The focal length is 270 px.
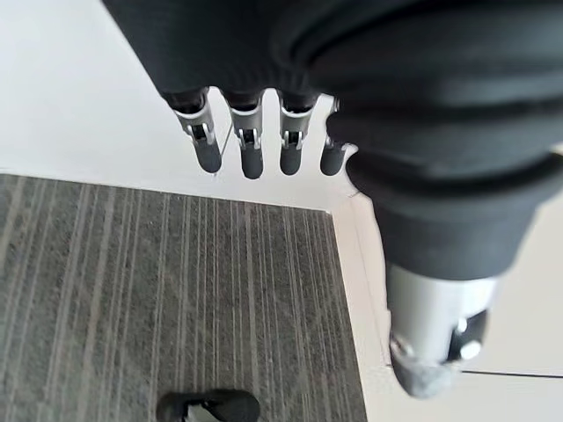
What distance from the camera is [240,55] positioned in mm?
62

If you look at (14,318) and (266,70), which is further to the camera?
(14,318)

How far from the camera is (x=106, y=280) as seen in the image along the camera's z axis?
563mm

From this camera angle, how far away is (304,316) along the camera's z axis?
69.9 centimetres

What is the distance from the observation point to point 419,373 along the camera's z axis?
0.205 feet

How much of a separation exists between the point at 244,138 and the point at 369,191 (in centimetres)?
11.0

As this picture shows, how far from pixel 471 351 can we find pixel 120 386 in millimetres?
627

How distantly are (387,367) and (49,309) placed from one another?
69.1cm

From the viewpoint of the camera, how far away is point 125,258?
593 millimetres

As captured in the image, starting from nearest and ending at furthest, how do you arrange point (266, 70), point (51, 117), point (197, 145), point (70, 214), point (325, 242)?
point (266, 70) < point (197, 145) < point (51, 117) < point (70, 214) < point (325, 242)

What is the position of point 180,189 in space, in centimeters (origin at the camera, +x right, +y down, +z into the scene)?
(-26.2, -9.5, 67.9)

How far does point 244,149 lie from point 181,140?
1.361ft

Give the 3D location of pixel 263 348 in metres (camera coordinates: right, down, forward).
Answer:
(-0.053, 0.279, 0.631)

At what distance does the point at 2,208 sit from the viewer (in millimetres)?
538

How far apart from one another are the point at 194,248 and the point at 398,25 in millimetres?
667

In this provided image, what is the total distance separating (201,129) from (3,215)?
64.7 centimetres

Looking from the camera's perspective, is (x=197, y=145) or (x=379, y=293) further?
(x=379, y=293)

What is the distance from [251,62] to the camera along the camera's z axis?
65 millimetres

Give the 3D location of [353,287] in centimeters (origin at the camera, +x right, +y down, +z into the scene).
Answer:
(18.2, 16.3, 74.7)

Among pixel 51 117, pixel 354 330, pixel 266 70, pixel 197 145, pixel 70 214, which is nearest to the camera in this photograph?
pixel 266 70

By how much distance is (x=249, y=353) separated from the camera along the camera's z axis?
61.5 cm

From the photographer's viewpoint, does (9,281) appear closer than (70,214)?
Yes

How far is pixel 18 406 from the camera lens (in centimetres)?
44.3
